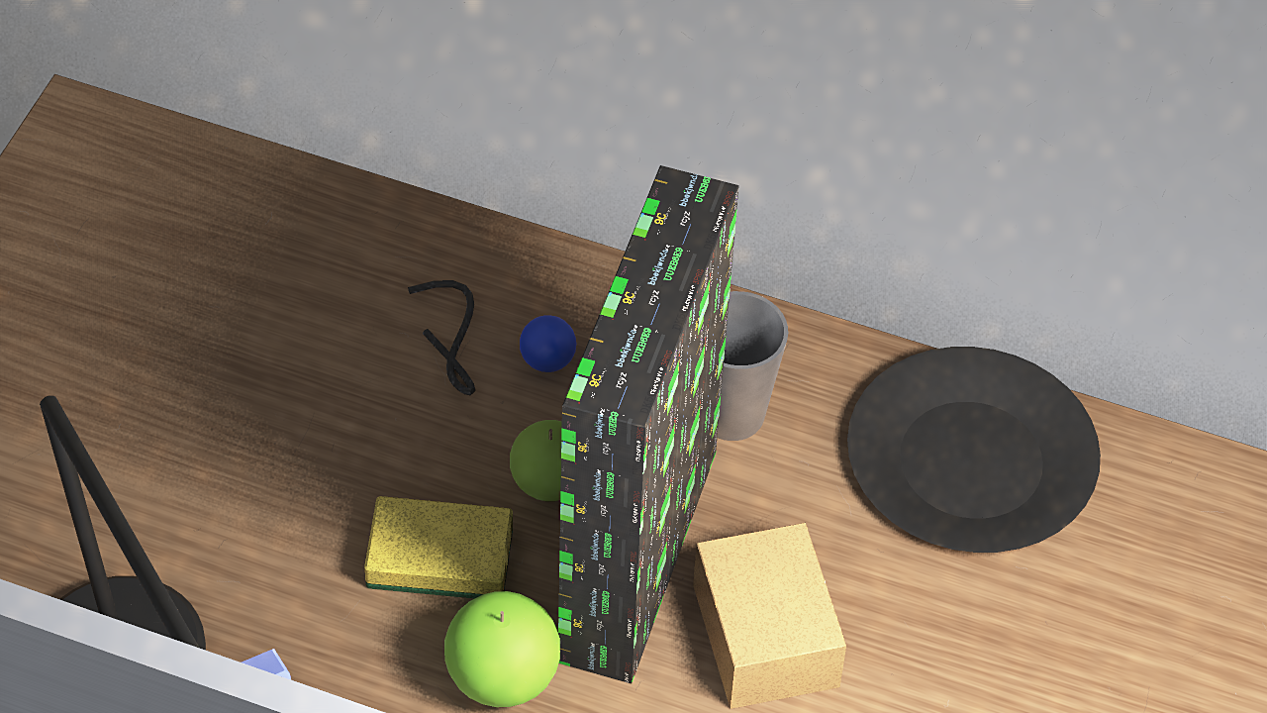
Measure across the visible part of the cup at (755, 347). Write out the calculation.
Actual span ≈ 10.9 cm
Endpoints: (747, 437), (760, 297)
Span in pixels = √((760 - 747)² + (437 - 297)²) = 141 px
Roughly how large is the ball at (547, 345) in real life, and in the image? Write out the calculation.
Actual span ≈ 4.2 cm
Endpoints: (547, 315), (547, 371)
Span in pixels = 371 - 315 = 56 px
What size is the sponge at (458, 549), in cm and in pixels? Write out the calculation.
Actual span ≈ 10.0 cm
Endpoints: (370, 541), (508, 555)
Span in pixels = √((508 - 370)² + (555 - 541)²) = 139 px
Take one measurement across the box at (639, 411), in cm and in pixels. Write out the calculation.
Actual span ≈ 37.1 cm
Endpoints: (617, 679), (661, 165)
Span in pixels = √((661 - 617)² + (679 - 165)²) = 516 px
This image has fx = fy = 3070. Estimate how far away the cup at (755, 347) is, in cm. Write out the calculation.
Distance from the camera = focal length × actual span / span in pixels = 3070 × 10.9 / 141 = 237.3 cm
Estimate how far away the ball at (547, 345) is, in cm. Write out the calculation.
Distance from the camera = focal length × actual span / span in pixels = 3070 × 4.2 / 56 = 230.2 cm
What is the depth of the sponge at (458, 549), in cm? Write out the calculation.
Distance from the camera = focal length × actual span / span in pixels = 3070 × 10.0 / 139 = 220.9 cm
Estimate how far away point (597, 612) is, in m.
2.10
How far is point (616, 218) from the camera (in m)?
3.20
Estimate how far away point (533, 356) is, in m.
2.29
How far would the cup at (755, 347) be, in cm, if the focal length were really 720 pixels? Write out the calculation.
Distance from the camera = focal length × actual span / span in pixels = 720 × 10.9 / 141 = 55.7 cm
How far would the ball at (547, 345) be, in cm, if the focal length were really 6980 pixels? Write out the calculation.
Distance from the camera = focal length × actual span / span in pixels = 6980 × 4.2 / 56 = 523.5 cm
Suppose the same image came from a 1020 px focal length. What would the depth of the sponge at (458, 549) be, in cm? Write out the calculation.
Distance from the camera = focal length × actual span / span in pixels = 1020 × 10.0 / 139 = 73.4 cm
